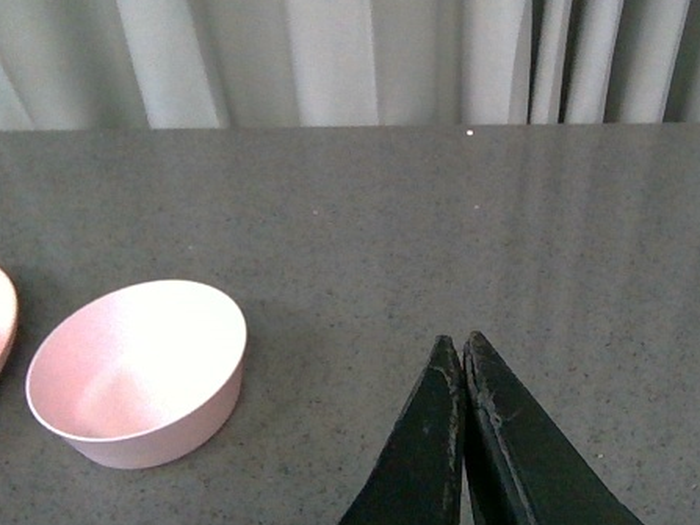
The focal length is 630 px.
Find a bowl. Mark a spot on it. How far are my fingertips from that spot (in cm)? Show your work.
Where the fingertips would meet: at (459, 351), depth: about 10.0 cm
Bowl: at (133, 380), depth: about 39.7 cm
Forward = object depth - fingertip depth = 39.7 - 10.0 = 29.7 cm
Right of the fingertips: about -18.5 cm
Down from the fingertips: about 8.5 cm
Total distance = sqrt(forward^2 + right^2 + down^2) = sqrt(29.7^2 + (-18.5)^2 + 8.5^2) = 36.0 cm
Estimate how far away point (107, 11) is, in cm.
66.4
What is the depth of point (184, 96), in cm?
69.7
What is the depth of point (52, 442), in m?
0.36
